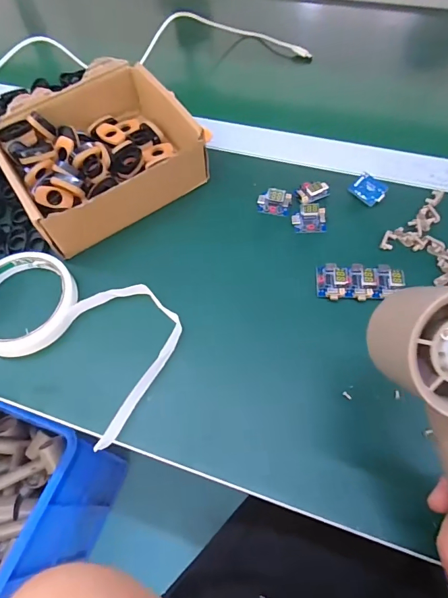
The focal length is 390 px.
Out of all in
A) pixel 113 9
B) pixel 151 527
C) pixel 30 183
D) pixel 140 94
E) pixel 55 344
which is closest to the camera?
pixel 55 344

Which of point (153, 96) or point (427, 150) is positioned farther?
point (427, 150)

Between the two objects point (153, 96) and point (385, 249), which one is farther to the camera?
point (153, 96)

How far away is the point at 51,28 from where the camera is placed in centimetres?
117.9

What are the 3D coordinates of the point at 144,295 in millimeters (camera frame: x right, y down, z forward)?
(-67, -3, 336)

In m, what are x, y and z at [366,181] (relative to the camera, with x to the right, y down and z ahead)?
(0.132, -0.108, 0.365)

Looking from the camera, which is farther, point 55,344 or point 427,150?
point 427,150

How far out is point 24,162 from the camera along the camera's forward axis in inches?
14.49

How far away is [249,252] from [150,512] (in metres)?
0.785

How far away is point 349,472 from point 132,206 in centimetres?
29.7

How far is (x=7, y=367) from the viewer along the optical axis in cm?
32.4

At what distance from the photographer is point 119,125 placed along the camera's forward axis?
0.425 m

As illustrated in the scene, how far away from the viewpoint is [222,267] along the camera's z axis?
37.4 centimetres

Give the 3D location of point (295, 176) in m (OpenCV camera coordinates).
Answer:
(0.070, -0.120, 0.387)

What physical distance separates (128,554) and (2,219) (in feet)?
2.664

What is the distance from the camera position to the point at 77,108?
0.408 metres

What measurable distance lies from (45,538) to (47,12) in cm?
134.6

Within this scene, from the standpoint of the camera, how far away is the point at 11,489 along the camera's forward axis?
0.817 meters

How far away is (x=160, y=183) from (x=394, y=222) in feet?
0.705

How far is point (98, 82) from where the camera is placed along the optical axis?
0.402 m

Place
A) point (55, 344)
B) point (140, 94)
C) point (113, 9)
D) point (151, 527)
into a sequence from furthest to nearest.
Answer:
point (113, 9) → point (151, 527) → point (140, 94) → point (55, 344)

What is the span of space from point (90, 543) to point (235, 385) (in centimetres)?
68.1

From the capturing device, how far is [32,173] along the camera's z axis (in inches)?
14.61
